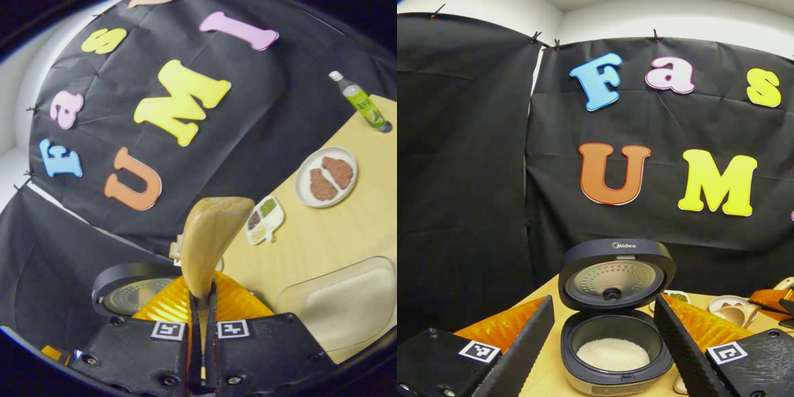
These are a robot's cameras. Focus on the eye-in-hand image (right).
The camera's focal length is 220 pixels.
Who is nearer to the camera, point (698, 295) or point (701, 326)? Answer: point (701, 326)
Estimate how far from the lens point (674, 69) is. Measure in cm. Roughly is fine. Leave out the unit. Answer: 73
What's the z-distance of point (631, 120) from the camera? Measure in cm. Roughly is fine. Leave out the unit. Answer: 84
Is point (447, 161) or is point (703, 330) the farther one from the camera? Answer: point (447, 161)
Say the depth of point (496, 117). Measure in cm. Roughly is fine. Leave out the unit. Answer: 80
